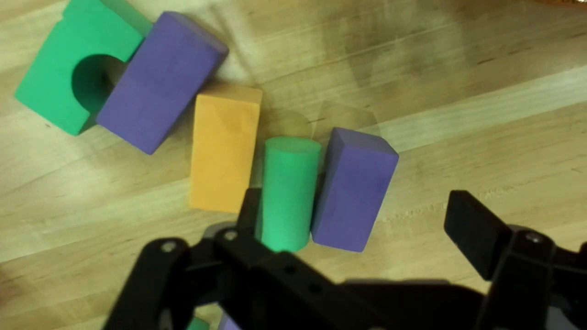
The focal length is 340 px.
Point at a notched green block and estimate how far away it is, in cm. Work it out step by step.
Position in the image: (68, 50)
Endpoints: (46, 38), (106, 72)
Span in pixels = sqrt((106 - 46)^2 + (72 - 38)^2) = 69 px
Actual span ≈ 3.9 cm
Distance = focal length * actual span / span in pixels = 340 * 3.9 / 69 = 19.2 cm
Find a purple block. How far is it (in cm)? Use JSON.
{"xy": [355, 189], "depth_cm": 21.0}
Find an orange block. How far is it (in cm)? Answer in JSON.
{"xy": [224, 153], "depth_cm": 20.3}
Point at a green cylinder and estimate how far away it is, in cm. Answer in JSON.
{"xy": [290, 196], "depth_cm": 21.3}
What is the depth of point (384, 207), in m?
0.265
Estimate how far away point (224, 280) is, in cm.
11.3
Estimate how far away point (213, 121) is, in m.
0.196
